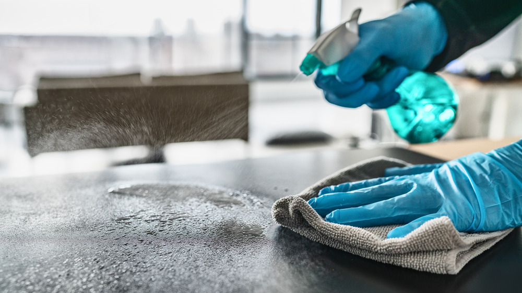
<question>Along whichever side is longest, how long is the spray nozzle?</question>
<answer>10.3 cm</answer>
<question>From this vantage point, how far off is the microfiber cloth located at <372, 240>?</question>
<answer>61.2 cm</answer>
